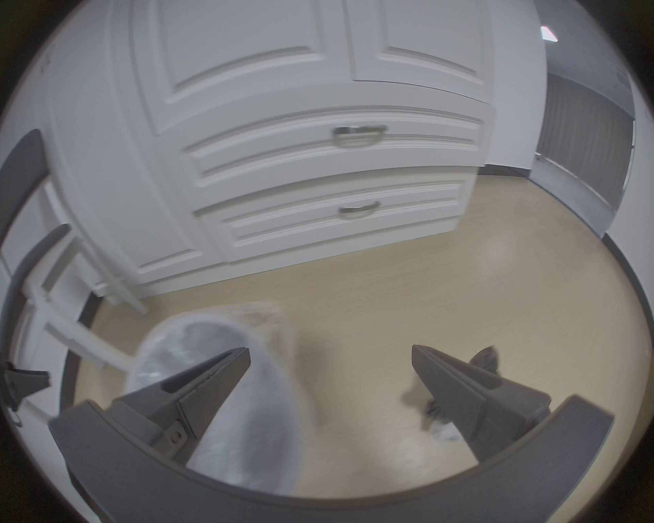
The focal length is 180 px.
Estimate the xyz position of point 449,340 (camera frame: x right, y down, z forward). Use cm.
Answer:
(27.9, 17.9, 33.4)

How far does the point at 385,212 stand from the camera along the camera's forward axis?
464 millimetres

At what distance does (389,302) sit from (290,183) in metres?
0.37

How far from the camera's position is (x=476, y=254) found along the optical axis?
496mm

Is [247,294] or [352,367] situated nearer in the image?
[352,367]

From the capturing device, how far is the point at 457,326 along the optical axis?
0.35 m

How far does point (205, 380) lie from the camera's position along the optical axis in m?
0.05

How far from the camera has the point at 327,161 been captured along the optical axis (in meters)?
0.33

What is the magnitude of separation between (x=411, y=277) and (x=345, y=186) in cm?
30.5

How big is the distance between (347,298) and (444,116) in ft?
1.65

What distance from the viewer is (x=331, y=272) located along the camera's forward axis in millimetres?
520

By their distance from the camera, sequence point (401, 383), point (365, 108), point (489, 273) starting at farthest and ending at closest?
point (489, 273) → point (401, 383) → point (365, 108)

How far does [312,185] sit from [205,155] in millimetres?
231

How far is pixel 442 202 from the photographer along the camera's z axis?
0.47 meters

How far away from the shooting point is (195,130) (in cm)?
22.8

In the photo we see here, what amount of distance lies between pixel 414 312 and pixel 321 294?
0.798 feet

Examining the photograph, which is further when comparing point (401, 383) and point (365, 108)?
point (401, 383)

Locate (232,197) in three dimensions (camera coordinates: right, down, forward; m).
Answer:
(-0.206, -0.140, 0.343)

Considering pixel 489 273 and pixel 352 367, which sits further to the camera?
pixel 489 273

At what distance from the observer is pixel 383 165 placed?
0.35m

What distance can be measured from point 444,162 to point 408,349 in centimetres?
45.7

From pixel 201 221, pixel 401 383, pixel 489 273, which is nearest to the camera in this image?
pixel 401 383

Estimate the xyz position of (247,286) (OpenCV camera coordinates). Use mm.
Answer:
(-247, 75, 519)
